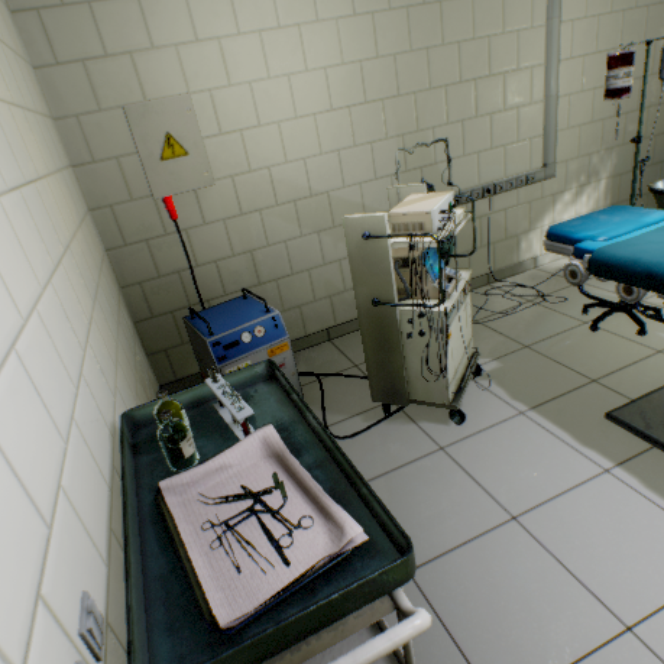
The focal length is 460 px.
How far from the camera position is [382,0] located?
2.91m

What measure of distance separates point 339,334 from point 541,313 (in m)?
1.49

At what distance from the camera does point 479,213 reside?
3773mm

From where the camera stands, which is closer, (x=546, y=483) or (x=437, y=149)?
(x=546, y=483)

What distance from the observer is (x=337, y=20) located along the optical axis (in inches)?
112

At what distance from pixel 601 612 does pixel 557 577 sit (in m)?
0.16

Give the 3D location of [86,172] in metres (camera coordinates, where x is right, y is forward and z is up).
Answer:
(-1.42, 2.60, 0.92)

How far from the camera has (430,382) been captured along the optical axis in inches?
95.6

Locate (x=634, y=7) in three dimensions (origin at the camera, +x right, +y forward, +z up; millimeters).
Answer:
(2320, 3652, 2498)

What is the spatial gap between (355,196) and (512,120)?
140 cm

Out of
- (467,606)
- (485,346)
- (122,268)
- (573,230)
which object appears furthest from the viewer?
(485,346)

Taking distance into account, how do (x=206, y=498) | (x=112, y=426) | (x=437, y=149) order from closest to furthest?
1. (x=206, y=498)
2. (x=112, y=426)
3. (x=437, y=149)

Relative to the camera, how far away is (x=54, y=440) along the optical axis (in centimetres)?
91

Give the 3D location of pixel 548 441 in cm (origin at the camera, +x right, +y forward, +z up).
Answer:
(105, 230, -53)

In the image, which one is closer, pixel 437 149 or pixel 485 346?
pixel 485 346

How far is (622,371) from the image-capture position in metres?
2.69

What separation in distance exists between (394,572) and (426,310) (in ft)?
4.82

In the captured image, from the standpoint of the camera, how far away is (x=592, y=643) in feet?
4.92

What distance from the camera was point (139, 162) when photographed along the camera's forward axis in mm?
2690

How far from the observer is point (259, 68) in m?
2.77

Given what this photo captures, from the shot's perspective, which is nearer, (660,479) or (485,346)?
(660,479)

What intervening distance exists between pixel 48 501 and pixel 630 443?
2.36m

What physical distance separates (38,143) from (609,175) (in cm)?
437
